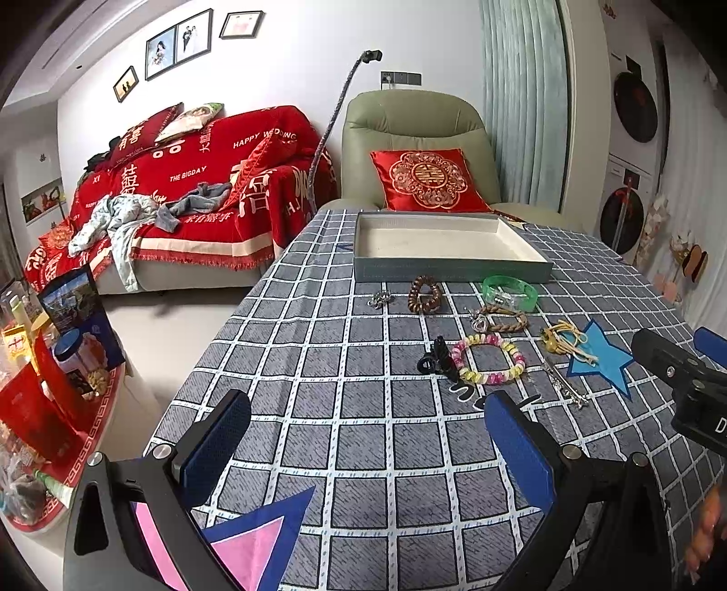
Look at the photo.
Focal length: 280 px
depth to the silver hair clip at (564, 384): 206 mm
the grey tray at (450, 269) depth (from camera): 345 mm
the checked tablecloth at (346, 409) range from camera: 206 mm
range to the point at (340, 256): 431 mm
the point at (325, 162) or the small silver charm at (380, 300) farther away: the point at (325, 162)
real distance the checked tablecloth at (346, 409) to the grey tray at (450, 269): 226 mm
